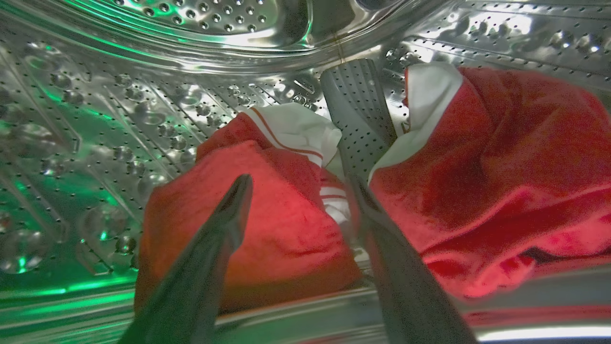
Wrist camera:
Q1. Length of the straight line joining the surface at (566, 207) and the surface at (211, 263), in inches?
A1. Somewhere around 5.8 inches.

Q2. Length of the straight line joining the surface at (361, 216) and the surface at (537, 19), in inches?
A2. Somewhere around 11.0 inches.

Q3. Length of the straight line joining the surface at (341, 89) and the surface at (223, 209), in inches?
A3. Somewhere around 8.6 inches.

Q4. Could you estimate how far the surface at (361, 216) is from the camera, in inches?
A4. I'd say 3.3 inches.

Q5. Under 1.4 inches from the camera, the surface at (223, 209)? Answer yes or no.
A5. No.

Q6. Who's farther from the camera here, the surface at (566, 207) or the surface at (537, 19)?
A6. That's the surface at (537, 19).

Q7. For this image, determine the depth of the surface at (211, 263). Report lengths in inches.
A7. Looks like 2.6 inches.

